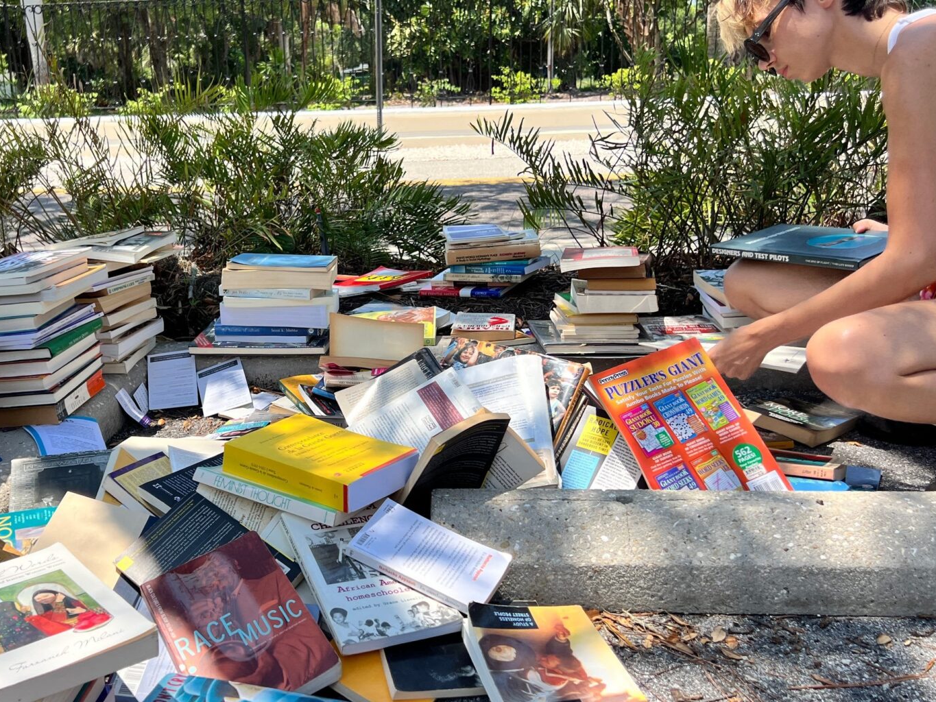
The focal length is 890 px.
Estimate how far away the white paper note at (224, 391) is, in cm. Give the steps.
Endpoints: (199, 393), (247, 381)
Real size ~ 19.4 cm
Size in the image = sqrt((247 - 199)**2 + (393 - 381)**2) = 49 px
Depth = focal length * real size / size in the image = 890 * 19.4 / 49 = 352.4 cm
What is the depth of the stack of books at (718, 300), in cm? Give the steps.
Endpoints: (702, 270), (734, 329)
Real size ~ 25.4 cm
Size in the image = sqrt((734 - 702)**2 + (329 - 270)**2) = 67 px
Depth = focal length * real size / size in the image = 890 * 25.4 / 67 = 337.4 cm
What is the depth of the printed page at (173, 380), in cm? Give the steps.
Endpoints: (174, 351), (174, 408)
Real size ~ 23.1 cm
Size in the image = 408 - 351 = 57 px
Depth = focal length * real size / size in the image = 890 * 23.1 / 57 = 360.7 cm
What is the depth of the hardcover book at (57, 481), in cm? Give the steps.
Endpoints: (10, 485), (104, 474)
Real size ~ 26.7 cm
Size in the image = sqrt((104 - 10)**2 + (485 - 474)**2) = 95 px
Depth = focal length * real size / size in the image = 890 * 26.7 / 95 = 250.1 cm
